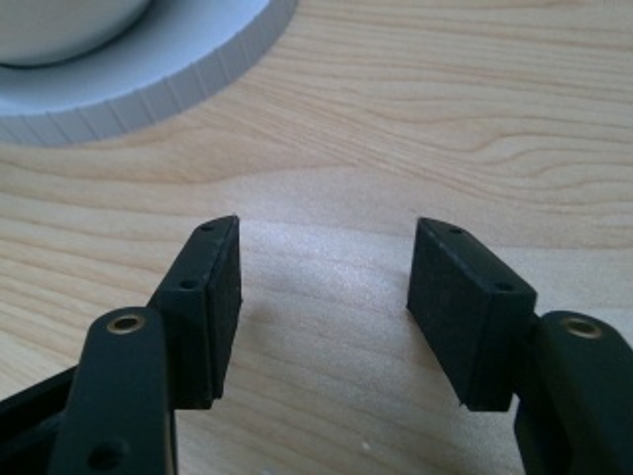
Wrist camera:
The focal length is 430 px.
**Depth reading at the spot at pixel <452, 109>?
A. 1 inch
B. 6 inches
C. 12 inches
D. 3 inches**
B. 6 inches

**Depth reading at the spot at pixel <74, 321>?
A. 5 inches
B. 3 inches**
A. 5 inches

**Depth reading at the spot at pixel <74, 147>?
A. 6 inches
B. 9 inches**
A. 6 inches

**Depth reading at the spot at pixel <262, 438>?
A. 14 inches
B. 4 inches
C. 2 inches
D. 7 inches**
B. 4 inches

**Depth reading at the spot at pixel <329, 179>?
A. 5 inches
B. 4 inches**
A. 5 inches

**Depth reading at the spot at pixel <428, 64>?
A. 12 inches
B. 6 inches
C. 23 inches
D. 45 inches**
B. 6 inches

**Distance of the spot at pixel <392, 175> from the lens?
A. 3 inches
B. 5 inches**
B. 5 inches

